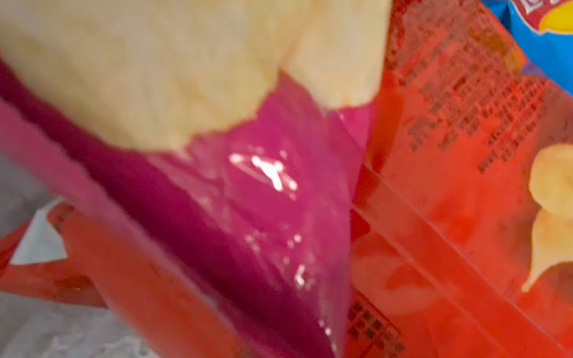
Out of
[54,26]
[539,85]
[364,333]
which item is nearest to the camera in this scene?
[54,26]

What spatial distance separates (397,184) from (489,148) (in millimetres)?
27

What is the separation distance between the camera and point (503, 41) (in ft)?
0.42

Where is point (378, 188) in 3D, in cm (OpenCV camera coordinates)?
(2.1, 0.2, 10.5)

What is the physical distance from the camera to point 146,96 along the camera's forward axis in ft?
0.23

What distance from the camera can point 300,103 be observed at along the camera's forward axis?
0.08 metres

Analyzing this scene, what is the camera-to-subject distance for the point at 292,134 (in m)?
0.08

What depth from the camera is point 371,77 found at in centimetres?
8.7

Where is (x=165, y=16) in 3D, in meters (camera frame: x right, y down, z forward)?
(-0.014, -0.019, 0.069)

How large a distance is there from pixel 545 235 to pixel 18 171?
0.17 metres

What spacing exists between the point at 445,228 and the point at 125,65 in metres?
0.07

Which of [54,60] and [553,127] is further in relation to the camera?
[553,127]

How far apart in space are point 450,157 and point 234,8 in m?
0.06

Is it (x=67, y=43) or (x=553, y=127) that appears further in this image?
(x=553, y=127)

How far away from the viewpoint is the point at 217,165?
0.237 ft

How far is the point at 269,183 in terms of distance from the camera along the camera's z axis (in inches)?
2.95

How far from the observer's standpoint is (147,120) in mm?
69

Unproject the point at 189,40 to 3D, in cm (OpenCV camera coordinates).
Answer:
(-1.2, -1.7, 7.0)

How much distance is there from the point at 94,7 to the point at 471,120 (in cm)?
8.5

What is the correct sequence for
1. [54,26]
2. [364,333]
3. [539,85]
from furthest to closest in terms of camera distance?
[539,85] → [364,333] → [54,26]

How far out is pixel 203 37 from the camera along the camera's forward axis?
71 mm

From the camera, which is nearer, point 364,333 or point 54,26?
point 54,26
